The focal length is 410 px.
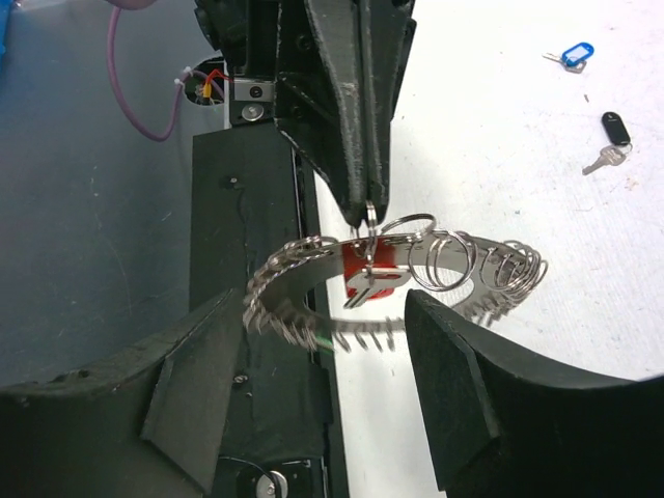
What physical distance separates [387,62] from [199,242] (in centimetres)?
39.1

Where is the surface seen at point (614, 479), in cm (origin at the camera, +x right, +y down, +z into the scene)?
(3.4, 2.8, 4.8)

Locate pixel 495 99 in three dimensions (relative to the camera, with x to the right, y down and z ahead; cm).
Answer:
(20.9, -18.7, 51.2)

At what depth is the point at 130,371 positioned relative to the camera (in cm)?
7.5

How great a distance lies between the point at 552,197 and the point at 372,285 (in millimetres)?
376

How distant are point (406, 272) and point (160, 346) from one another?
0.310ft

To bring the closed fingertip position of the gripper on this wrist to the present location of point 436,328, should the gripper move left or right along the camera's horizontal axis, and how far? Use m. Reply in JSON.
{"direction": "right", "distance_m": 0.031}

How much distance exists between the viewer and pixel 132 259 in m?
0.49

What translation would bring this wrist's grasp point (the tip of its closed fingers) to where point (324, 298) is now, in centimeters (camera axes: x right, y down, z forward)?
(-0.3, 3.6, 29.4)

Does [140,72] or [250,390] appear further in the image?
[140,72]

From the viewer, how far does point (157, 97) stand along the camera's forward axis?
1.951 feet

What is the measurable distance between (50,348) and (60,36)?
53.8 centimetres

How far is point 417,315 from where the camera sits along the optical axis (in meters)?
0.13

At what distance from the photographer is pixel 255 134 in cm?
53.8

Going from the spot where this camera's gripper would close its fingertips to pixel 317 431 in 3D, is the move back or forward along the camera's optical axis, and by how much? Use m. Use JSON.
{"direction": "forward", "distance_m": 0.244}

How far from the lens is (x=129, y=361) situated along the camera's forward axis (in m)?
0.08

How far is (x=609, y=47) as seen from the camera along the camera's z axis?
51.9cm

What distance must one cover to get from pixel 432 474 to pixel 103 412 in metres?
0.38

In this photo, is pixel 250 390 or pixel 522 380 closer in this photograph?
pixel 522 380

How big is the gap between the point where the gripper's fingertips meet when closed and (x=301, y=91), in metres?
0.09

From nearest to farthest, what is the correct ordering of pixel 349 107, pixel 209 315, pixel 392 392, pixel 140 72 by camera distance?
1. pixel 209 315
2. pixel 349 107
3. pixel 392 392
4. pixel 140 72

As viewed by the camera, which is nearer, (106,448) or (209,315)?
(106,448)

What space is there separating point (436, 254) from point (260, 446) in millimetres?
322

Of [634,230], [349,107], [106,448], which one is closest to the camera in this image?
[106,448]

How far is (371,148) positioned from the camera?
14.0cm

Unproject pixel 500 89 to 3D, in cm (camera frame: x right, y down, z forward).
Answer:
(21.8, -20.1, 51.7)

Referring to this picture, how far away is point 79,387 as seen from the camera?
63mm
